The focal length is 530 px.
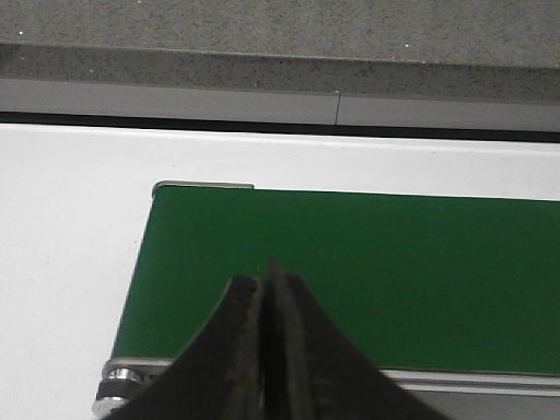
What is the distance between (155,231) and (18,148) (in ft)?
0.837

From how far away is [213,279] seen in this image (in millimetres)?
357

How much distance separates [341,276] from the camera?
14.34 inches

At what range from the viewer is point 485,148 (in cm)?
58.8

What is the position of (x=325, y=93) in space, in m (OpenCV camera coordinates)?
(0.047, -0.122, 0.558)

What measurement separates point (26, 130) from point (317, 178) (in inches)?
12.45

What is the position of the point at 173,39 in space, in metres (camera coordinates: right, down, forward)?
(-0.108, -0.172, 0.535)

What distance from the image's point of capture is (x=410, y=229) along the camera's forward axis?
398mm

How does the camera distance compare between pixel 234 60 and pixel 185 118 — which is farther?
pixel 185 118

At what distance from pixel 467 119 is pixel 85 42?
40.6 cm

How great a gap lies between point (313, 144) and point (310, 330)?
0.493 metres

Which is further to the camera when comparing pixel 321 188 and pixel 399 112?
pixel 399 112

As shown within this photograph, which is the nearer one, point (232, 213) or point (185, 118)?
point (232, 213)

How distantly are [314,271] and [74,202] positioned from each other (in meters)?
0.253

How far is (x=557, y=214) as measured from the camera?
41.6 centimetres

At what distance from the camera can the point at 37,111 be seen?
577 millimetres

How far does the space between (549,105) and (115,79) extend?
455 mm

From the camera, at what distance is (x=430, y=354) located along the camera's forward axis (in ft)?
1.063

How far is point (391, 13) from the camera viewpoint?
23.71 inches

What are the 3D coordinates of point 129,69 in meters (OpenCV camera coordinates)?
(-0.152, -0.142, 0.535)

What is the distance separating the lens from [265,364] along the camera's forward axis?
4.28 inches

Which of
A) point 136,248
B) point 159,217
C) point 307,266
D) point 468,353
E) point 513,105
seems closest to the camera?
point 468,353

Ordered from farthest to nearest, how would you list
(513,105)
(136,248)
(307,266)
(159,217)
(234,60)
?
(513,105), (234,60), (136,248), (159,217), (307,266)
